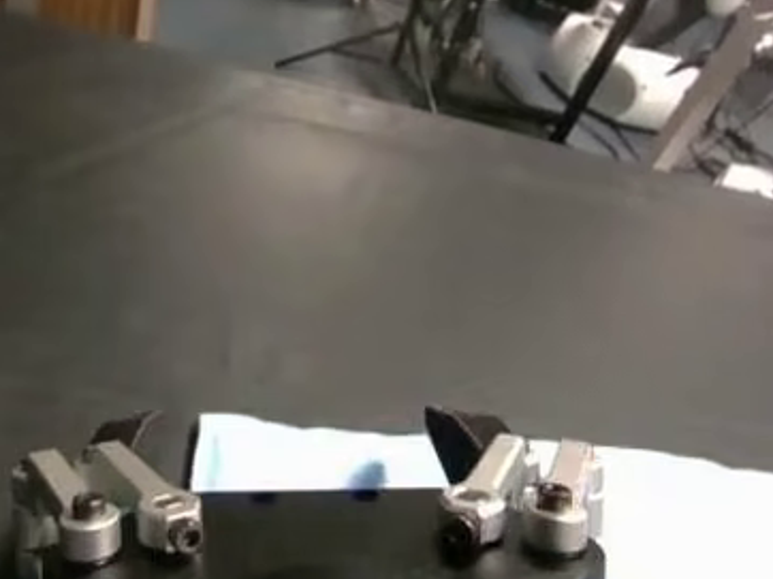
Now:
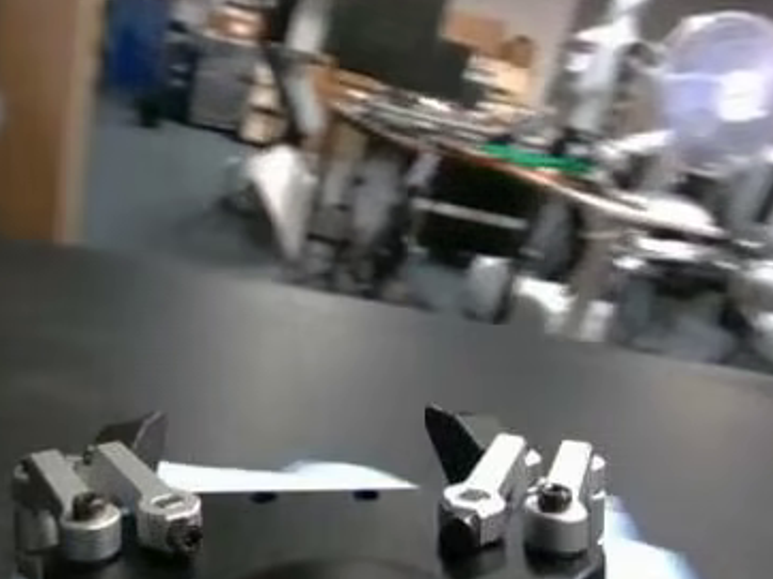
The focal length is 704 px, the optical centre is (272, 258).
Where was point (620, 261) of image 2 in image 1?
[760, 43]
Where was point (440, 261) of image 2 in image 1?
[517, 12]
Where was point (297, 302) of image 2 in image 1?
[516, 160]
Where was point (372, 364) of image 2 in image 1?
[639, 276]
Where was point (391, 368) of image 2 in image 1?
[664, 283]
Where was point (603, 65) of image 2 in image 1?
out of view
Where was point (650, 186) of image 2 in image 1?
out of view
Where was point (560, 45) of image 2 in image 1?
out of view
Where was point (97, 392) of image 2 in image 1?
[324, 359]
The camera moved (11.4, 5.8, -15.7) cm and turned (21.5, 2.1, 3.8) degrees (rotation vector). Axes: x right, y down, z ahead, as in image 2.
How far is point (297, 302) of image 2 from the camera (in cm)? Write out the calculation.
Match in image 1: (516, 160)
Lens distortion: small
With the camera's turn undone = (516, 160) rotated by (-21.5, -2.1, -3.8) degrees = (492, 412)
Parallax in x = 492 - 297 = 195 px
Pixels from centre = 492 - 272 = 220 px
Depth = (focal length * move right - pixels from centre * move ahead) / parallax = (704 * 11.4 - 220 * (-15.7)) / 195 = (8025.6 - (-3454)) / 195 = 11479.6 / 195 = 58.9 cm
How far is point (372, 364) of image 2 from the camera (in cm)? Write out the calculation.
Match in image 1: (639, 276)
Lens distortion: small
With the camera's turn undone = (639, 276) rotated by (-21.5, -2.1, -3.8) degrees = (643, 527)
Parallax in x = 643 - 372 = 271 px
Pixels from centre = 643 - 272 = 371 px
Depth = (focal length * move right - pixels from centre * move ahead) / parallax = (704 * 11.4 - 371 * (-15.7)) / 271 = (8025.6 - (-5824.7)) / 271 = 13850.3 / 271 = 51.1 cm
